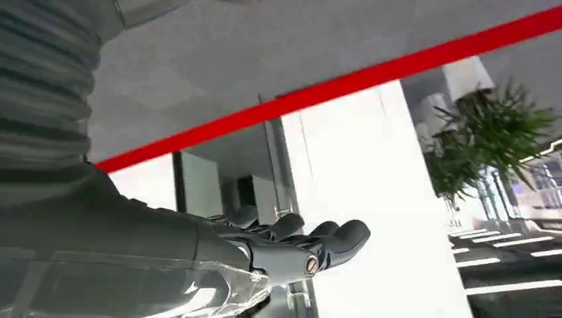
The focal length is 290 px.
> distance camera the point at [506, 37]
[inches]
25.0 inches
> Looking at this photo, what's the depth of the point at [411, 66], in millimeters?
697 millimeters
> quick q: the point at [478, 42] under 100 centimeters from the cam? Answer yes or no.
yes
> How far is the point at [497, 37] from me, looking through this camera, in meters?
0.639 meters
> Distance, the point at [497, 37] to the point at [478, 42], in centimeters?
3.8 centimeters
